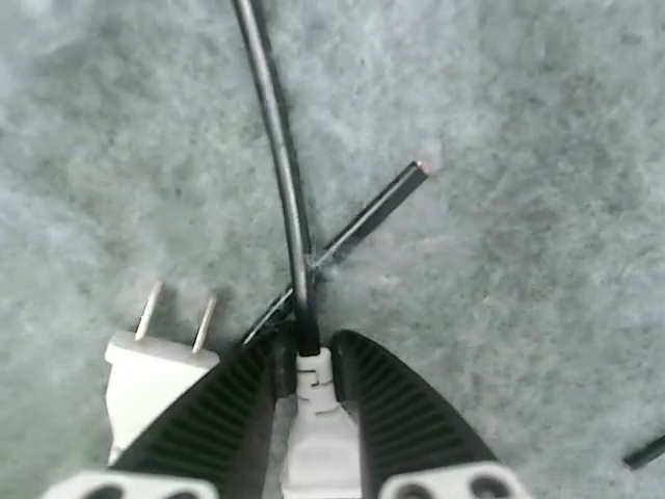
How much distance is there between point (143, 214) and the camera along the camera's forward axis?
4.39 inches

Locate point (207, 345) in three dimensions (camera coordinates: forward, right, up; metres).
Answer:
(0.124, -0.036, -0.025)

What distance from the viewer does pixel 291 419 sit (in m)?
0.138

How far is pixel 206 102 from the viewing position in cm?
10.6

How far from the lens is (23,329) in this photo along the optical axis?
114 mm

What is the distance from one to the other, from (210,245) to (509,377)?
0.099 metres

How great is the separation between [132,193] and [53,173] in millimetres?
17

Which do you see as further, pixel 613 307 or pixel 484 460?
pixel 613 307

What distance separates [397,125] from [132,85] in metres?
0.061

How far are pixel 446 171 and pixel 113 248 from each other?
0.085 meters

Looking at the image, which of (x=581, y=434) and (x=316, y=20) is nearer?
(x=316, y=20)

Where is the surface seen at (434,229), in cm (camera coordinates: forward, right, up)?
(12.7, 2.5, 0.6)

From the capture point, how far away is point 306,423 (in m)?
0.119

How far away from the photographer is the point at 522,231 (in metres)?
0.131

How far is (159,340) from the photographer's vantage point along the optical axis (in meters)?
0.118

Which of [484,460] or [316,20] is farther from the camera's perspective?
[316,20]

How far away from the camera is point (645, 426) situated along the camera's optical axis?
0.537 ft
